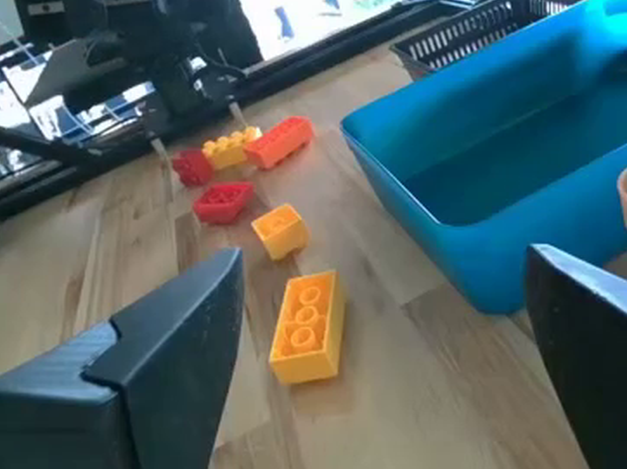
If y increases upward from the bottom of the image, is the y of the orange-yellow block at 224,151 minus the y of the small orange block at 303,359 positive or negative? positive
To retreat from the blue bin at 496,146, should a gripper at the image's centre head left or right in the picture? left
